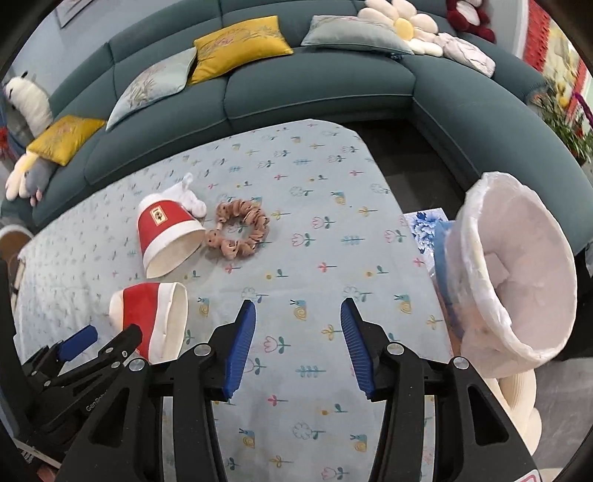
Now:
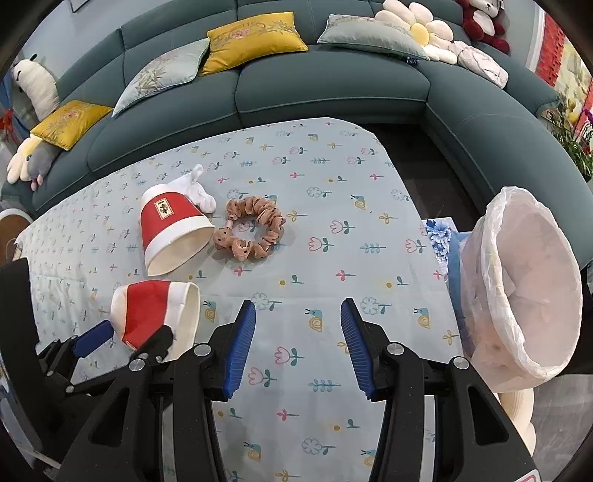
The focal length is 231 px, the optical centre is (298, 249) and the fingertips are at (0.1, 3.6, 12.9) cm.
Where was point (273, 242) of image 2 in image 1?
[258, 240]
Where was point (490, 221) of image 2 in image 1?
[469, 207]
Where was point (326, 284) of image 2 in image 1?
[309, 276]
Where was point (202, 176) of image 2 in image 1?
[192, 184]
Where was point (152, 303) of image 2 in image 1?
[145, 303]
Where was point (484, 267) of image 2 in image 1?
[465, 252]
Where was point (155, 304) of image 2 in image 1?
[147, 305]
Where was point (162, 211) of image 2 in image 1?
[157, 218]
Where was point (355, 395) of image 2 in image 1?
[341, 380]
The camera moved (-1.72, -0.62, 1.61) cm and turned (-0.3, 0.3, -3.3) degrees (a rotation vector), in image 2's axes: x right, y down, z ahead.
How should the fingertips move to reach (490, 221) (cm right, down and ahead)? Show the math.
Same point in image 1: (469, 207)
Lens distortion: too large to triangulate
Depth ≈ 18.0 cm
Right of the camera ≈ 20.5 cm
Down from the camera ≈ -3.0 cm
Offset = (right, down, depth) − fingertips = (20.5, -3.0, 18.0) − (0.1, 3.6, 12.9) = (20.4, -6.6, 5.1) cm
Would the fingertips close on that exact spot? no
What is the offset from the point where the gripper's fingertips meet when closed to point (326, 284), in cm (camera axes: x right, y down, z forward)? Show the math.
Same point in image 1: (309, 276)
Lens distortion: small
With the camera's turn undone = (309, 276) rotated by (0.3, -0.3, 3.3) degrees = (306, 275)
Shift in x = 306 − 326 = -20 px
Pixels from centre = 306 − 298 = 8 px
Depth = (focal length × move right − pixels from centre × move ahead) / shift = (231 × (-1.72) − 8 × 1.61) / (-20) = (-397.32 − 12.88) / (-20) = -410.2 / (-20) = 20.5 cm
Right of the camera = (x − centre x) × depth / focal length = (326 − 298) × 20.5 / 231 = 2.5 cm
Down from the camera = (y − centre y) × depth / focal length = (284 − 249) × 20.5 / 231 = 3.1 cm
Offset = (right, down, depth) − fingertips = (2.5, 3.1, 20.5) − (0.1, 3.6, 12.9) = (2.4, -0.5, 7.6) cm
Would the fingertips close on that exact spot? no
